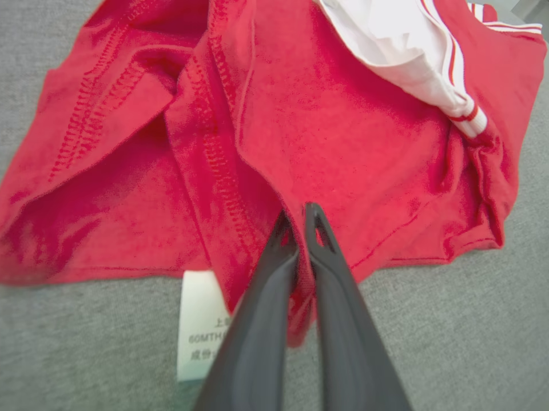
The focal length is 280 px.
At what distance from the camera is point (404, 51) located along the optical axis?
0.438 ft

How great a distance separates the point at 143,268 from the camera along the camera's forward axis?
0.318ft

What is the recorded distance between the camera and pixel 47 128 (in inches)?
4.02

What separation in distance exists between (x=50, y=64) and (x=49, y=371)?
11.6 cm

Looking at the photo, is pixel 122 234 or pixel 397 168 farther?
pixel 397 168

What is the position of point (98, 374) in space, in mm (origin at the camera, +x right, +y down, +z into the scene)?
(-51, 49, 83)

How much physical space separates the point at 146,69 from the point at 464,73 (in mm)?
187

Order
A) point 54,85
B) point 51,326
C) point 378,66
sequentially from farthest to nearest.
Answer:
point 378,66 > point 54,85 > point 51,326

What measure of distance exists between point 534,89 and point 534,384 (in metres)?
0.22

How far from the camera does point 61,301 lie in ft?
0.28

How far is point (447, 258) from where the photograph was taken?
0.13 metres

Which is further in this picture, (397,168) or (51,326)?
(397,168)

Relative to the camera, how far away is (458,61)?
0.17 metres

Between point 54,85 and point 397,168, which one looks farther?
point 397,168

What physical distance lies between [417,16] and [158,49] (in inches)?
6.51

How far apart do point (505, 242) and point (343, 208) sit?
0.348ft

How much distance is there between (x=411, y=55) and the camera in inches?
5.23

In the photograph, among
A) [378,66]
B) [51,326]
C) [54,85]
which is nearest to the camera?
[51,326]

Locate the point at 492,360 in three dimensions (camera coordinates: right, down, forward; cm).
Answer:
(10.2, 7.3, 12.3)

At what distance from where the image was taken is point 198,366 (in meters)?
0.09

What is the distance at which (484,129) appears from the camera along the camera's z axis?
0.15 m

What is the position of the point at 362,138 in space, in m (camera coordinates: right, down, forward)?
(0.046, -0.035, 0.143)

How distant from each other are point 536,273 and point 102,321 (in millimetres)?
214
